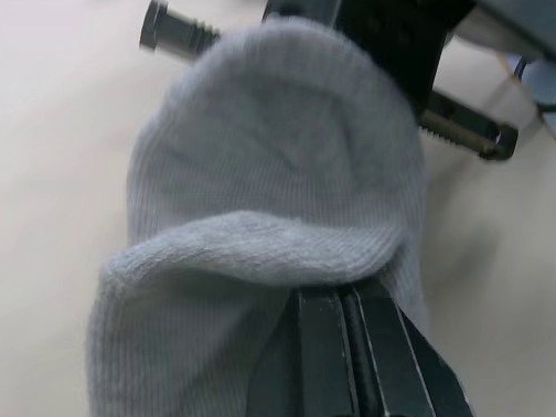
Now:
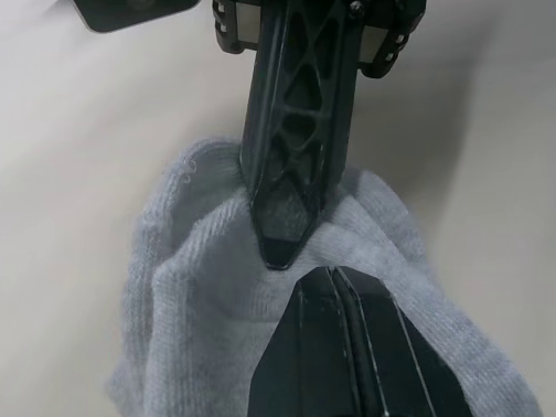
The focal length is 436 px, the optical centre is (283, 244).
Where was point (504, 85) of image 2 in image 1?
hidden
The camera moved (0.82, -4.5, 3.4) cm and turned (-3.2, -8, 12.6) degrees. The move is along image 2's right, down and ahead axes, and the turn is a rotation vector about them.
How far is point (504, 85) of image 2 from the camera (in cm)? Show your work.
Same point in image 1: hidden, so can't triangulate
Depth: about 17.6 cm
